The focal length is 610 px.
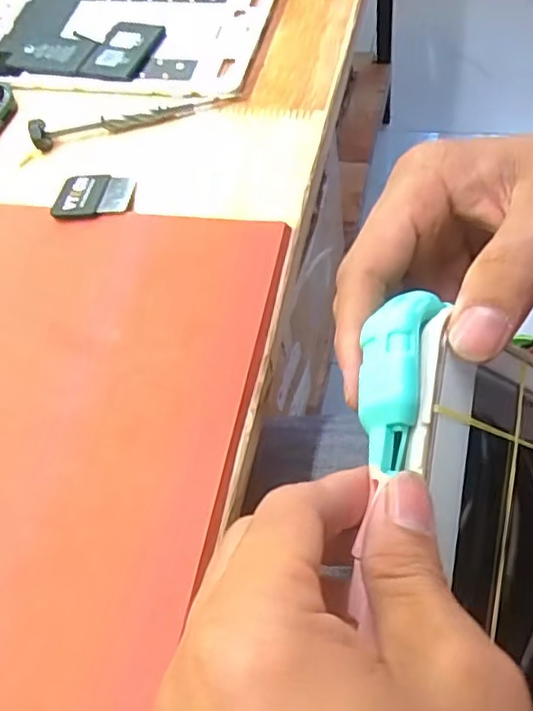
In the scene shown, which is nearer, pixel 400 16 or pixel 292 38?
pixel 292 38

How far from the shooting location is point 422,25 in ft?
5.277

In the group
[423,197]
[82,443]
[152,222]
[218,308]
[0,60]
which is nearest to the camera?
[423,197]

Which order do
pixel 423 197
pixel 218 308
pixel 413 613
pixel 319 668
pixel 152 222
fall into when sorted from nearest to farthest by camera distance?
pixel 319 668, pixel 413 613, pixel 423 197, pixel 218 308, pixel 152 222

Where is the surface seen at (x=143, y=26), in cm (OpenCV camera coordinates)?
(-8.0, -21.6, 41.3)

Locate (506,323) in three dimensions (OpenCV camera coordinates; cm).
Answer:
(7.3, -1.0, 18.4)

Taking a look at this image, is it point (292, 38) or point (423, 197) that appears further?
point (292, 38)

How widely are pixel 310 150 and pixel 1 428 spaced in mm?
220

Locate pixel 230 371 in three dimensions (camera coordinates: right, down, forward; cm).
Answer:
(-1.6, 0.8, 28.0)

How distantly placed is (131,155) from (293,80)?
0.108 m

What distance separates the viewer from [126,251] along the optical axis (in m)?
0.318

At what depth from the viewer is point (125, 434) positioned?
0.880 ft

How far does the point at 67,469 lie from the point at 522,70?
1564 mm

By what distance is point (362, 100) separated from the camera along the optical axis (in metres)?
1.148

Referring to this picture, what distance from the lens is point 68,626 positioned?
0.757ft

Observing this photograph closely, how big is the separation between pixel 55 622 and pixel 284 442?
0.649 feet

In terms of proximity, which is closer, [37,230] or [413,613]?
[413,613]

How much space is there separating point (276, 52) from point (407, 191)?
0.755 feet

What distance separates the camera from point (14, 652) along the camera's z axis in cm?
22.9

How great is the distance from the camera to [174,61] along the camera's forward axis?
0.393 meters

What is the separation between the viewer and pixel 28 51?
41.4cm

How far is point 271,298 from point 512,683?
0.692 feet

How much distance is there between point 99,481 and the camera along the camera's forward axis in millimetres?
259
